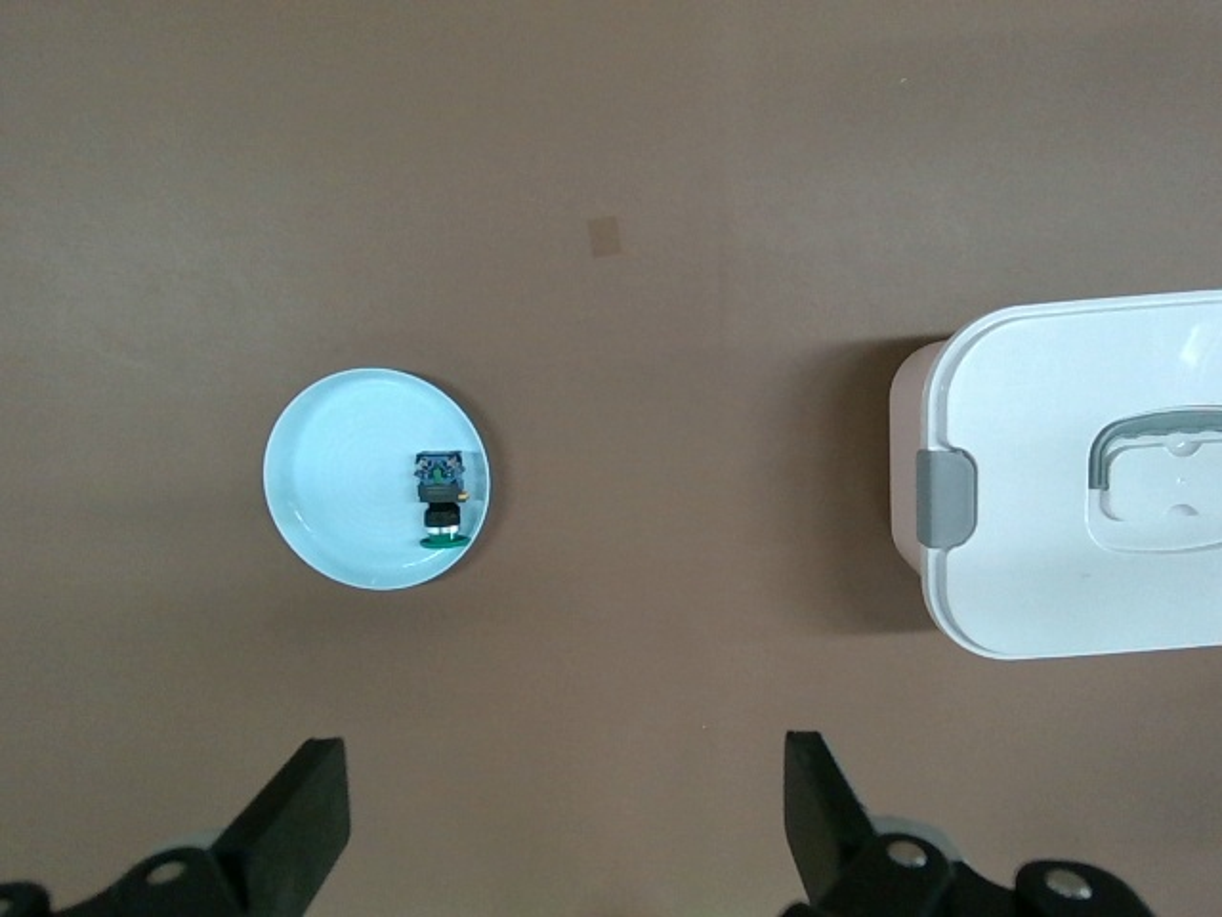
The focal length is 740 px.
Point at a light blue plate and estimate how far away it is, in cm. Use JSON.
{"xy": [346, 507], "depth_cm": 62.5}
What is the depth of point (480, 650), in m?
0.650
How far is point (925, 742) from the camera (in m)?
0.670
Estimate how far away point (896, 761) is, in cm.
67.3
